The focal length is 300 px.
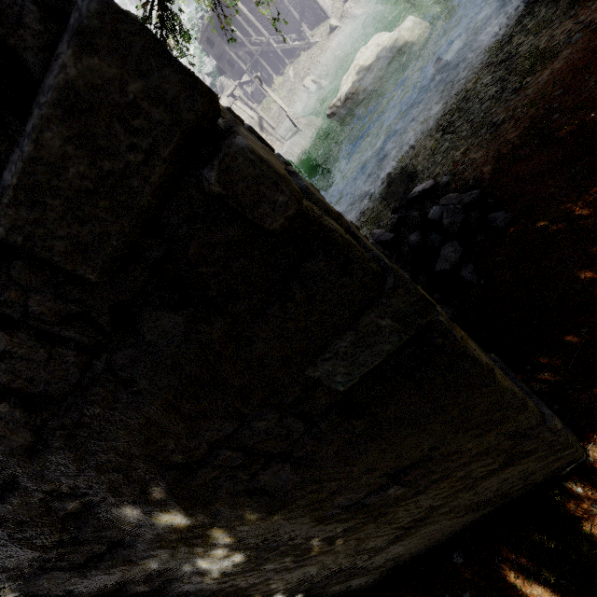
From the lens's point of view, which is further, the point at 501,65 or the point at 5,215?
the point at 501,65

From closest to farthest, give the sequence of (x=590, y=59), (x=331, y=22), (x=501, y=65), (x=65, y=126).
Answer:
(x=65, y=126) < (x=590, y=59) < (x=501, y=65) < (x=331, y=22)

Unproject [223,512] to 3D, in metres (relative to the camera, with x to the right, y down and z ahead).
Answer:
(-0.56, 1.59, 2.21)

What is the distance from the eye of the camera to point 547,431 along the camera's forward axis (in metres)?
2.72

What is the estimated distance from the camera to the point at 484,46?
10.8 metres

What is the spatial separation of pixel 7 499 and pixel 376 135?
1825cm

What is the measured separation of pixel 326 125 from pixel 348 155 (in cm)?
764

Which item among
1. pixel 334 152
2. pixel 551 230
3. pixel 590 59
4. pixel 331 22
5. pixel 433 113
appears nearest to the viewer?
pixel 551 230

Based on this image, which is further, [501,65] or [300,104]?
[300,104]

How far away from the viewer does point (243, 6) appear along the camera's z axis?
3183 centimetres

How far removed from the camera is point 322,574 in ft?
12.1

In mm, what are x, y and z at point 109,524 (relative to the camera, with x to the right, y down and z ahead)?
(-1256, 1504, 1984)

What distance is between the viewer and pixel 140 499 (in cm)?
188

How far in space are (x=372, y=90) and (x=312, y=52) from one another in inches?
745

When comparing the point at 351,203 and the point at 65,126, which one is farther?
the point at 351,203

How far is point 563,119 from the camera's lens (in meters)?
5.60

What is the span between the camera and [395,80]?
17406 millimetres

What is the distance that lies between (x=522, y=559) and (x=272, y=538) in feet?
10.2

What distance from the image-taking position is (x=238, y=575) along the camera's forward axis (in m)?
3.02

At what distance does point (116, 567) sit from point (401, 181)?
36.1 feet

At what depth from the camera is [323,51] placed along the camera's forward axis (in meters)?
29.6

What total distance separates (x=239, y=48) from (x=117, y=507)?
4363cm

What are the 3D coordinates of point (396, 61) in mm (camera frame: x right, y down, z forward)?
(5723, -13806, 17359)
